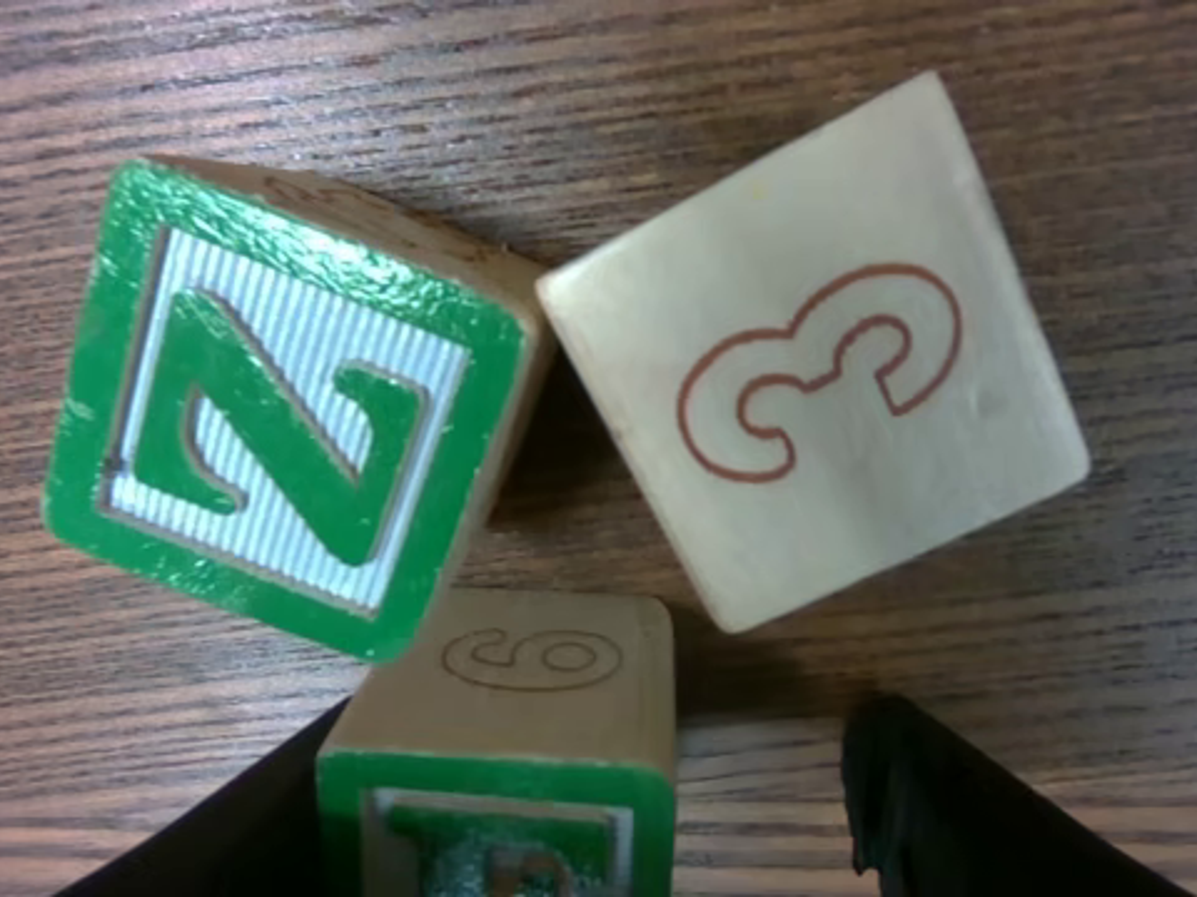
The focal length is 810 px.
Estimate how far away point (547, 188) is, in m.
0.081
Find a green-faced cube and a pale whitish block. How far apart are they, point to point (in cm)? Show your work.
Green-faced cube: at (310, 347), depth ≈ 5.6 cm
Pale whitish block: at (796, 325), depth ≈ 5.4 cm
Offset across the image ≈ 3.3 cm
Depth offset = 5.6 - 5.4 = 0.2 cm
Distance = √(offset across the image² + depth offset²) = √(3.3² + 0.2²) = 3.3 cm
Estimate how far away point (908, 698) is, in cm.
9.6
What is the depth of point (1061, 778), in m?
0.098
